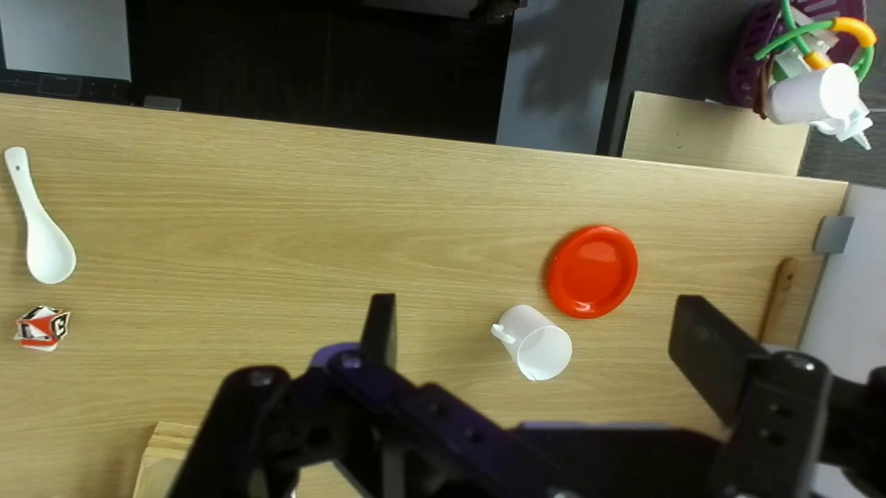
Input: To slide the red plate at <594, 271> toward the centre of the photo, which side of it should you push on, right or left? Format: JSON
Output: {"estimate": "right"}
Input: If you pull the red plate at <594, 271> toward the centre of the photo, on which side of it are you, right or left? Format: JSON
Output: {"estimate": "left"}
